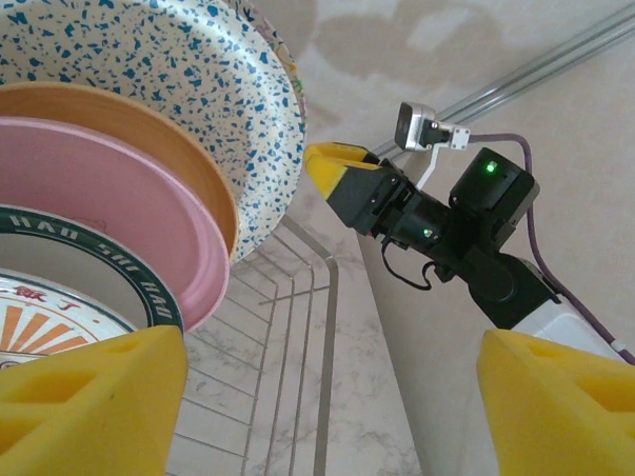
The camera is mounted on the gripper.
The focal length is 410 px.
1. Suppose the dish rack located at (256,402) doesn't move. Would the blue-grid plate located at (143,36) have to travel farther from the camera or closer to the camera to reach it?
Farther
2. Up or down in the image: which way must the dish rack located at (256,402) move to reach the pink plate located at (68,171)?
Up
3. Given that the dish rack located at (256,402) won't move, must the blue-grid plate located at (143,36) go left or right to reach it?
Right
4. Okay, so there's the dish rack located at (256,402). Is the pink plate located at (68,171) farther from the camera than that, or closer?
Closer
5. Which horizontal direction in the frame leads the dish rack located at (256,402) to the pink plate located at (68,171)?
Left
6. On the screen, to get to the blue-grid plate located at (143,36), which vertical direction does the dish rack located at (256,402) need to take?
Up
